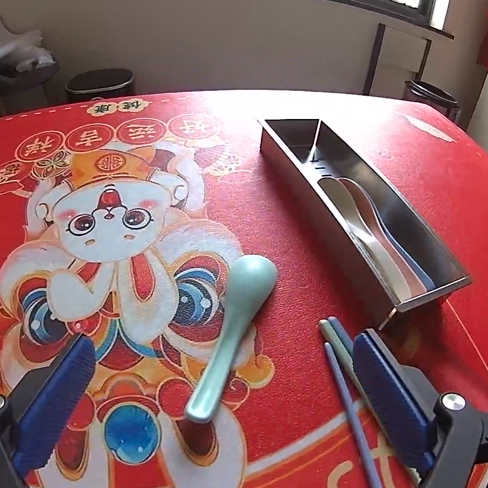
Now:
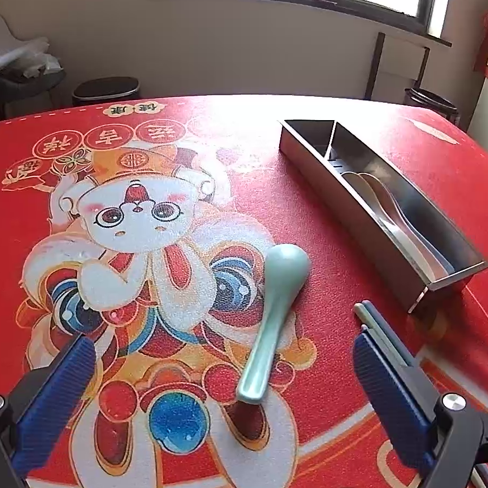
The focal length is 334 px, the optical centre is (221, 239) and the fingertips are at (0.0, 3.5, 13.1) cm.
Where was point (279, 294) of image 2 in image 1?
[239, 309]
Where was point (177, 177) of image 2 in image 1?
[151, 181]
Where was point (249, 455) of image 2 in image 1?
[197, 470]
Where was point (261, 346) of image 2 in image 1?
[215, 363]
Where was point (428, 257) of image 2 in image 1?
[404, 271]
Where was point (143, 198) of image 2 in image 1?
[116, 204]
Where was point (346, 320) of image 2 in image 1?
[309, 337]
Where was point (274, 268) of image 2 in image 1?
[236, 281]
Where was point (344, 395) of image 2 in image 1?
[298, 415]
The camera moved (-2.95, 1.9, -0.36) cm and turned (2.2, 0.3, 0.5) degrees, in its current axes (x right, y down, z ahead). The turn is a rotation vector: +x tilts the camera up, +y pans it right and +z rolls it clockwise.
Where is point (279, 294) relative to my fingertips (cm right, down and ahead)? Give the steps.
Same point in image 1: (239, 309)
Lens distortion: small
With the camera's turn undone = (239, 309) rotated by (-2.2, -0.3, -0.5) degrees = (238, 322)
Shift in x = 238 - 279 = -41 px
Pixels from centre = 238 - 221 = 17 px
Depth = (focal length * move right - pixels from centre * move ahead) / shift = (334 * (-2.95) - 17 * (-0.36)) / (-41) = (-985.3 - (-6.12)) / (-41) = -979.18 / (-41) = 23.9 cm
Right of the camera = (x - centre x) * depth / focal length = (279 - 221) * 23.9 / 334 = 4.2 cm
Down from the camera = (y - centre y) * depth / focal length = (294 - 239) * 23.9 / 334 = 3.9 cm
From the fingertips = (right, down, depth) - fingertips = (4.2, 3.9, 23.9) - (0.0, 3.5, 13.1) = (4.2, 0.4, 10.8) cm
Between the fingers? no
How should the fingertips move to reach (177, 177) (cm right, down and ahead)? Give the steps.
Same point in image 1: (151, 181)
Lens distortion: small
With the camera's turn undone = (151, 181) rotated by (-2.2, -0.3, -0.5) degrees = (149, 195)
Shift in x = 149 - 177 = -28 px
Pixels from centre = 149 - 221 = -72 px
Depth = (focal length * move right - pixels from centre * move ahead) / shift = (334 * (-2.95) - (-72) * (-0.36)) / (-28) = (-985.3 - 25.92) / (-28) = -1011.22 / (-28) = 36.1 cm
Right of the camera: about -4.9 cm
Down from the camera: about -6.9 cm
From the fingertips = (right, down, depth) - fingertips = (-4.9, -6.9, 36.1) - (0.0, 3.5, 13.1) = (-4.9, -10.4, 23.0) cm
Between the fingers? no
